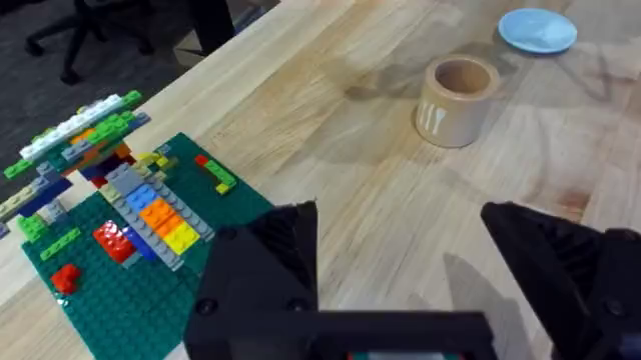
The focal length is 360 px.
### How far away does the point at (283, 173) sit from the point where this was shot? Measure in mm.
324

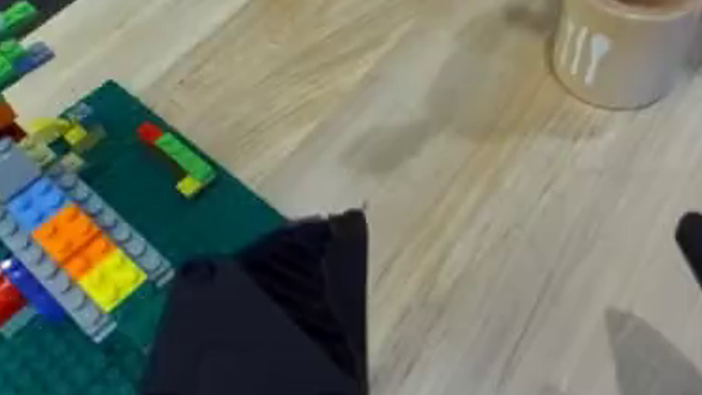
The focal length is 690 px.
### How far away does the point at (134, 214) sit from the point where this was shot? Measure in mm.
309

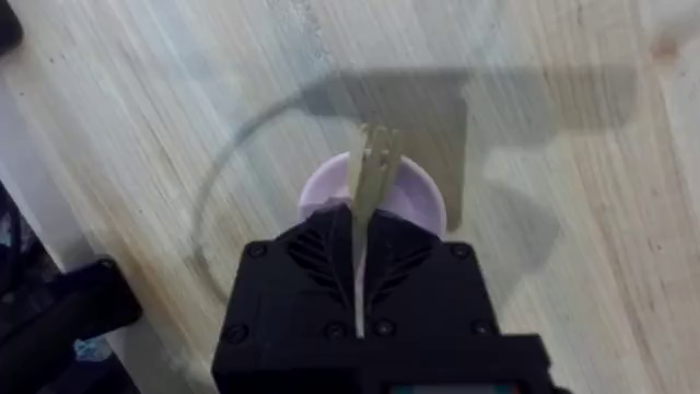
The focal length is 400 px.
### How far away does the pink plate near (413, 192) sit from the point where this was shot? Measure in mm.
211

